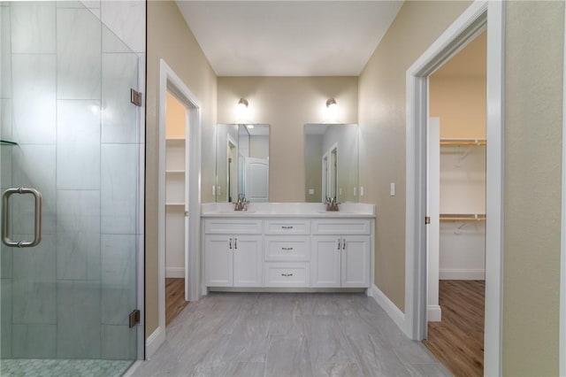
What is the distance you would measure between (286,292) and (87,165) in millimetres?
2320

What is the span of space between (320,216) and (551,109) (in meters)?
2.18

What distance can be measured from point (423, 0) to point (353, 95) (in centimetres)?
167

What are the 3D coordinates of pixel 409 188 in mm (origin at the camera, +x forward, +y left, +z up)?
(2098, -982, 3)

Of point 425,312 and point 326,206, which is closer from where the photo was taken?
point 425,312

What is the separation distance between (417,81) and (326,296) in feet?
7.44

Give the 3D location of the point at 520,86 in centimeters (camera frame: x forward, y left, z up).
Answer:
(112, -98, 42)

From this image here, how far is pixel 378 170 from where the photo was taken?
2.83 metres

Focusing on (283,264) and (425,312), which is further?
(283,264)

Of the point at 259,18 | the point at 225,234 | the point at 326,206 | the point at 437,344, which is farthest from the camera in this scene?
the point at 326,206

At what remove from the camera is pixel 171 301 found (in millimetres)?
2803

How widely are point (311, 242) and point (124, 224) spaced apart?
190 cm

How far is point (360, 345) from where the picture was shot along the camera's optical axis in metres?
1.97

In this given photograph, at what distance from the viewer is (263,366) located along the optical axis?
172 cm

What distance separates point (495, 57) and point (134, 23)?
2.07m

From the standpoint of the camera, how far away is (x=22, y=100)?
4.32 feet

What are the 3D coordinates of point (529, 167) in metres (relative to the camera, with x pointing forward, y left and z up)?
(1.07, -0.98, 0.08)

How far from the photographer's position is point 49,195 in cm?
143

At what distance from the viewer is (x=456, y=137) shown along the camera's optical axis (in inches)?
137

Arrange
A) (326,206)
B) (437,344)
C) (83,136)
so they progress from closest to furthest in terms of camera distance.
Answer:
(83,136)
(437,344)
(326,206)

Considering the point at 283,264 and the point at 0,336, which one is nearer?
the point at 0,336

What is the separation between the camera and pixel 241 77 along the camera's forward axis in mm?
3602

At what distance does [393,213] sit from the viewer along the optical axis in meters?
2.46
